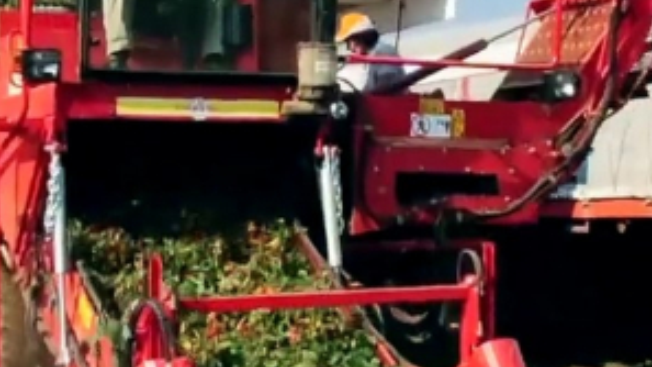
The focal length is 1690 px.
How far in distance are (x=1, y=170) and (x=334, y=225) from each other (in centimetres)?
154

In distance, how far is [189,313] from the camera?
6484 millimetres

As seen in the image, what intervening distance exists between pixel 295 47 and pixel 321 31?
167mm

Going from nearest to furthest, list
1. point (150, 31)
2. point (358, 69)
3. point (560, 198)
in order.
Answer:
point (150, 31) < point (358, 69) < point (560, 198)

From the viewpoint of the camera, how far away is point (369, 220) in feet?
26.2

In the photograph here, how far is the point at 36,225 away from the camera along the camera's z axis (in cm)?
757

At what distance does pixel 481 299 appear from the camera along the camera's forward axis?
702 centimetres

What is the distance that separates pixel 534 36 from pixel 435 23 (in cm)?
194

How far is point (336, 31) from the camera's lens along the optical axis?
320 inches

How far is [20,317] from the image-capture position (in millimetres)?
7967

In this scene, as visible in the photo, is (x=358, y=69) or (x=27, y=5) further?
(x=358, y=69)

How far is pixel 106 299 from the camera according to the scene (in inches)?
285

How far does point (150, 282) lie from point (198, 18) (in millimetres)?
1401

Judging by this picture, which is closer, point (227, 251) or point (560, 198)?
point (227, 251)

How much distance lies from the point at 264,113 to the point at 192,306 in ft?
5.39

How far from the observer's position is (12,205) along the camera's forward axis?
7696 millimetres

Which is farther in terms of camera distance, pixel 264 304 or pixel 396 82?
pixel 396 82

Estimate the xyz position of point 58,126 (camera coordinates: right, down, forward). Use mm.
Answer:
(-1149, -246, 7293)

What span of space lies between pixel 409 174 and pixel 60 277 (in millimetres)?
1876

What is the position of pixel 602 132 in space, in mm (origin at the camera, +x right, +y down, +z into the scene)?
(1764, -321, 10751)

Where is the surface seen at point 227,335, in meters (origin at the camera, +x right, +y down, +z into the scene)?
(-0.41, 0.62, 7.00)

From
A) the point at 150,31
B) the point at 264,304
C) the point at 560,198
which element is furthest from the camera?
the point at 560,198

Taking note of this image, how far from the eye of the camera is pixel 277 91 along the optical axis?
25.5 feet
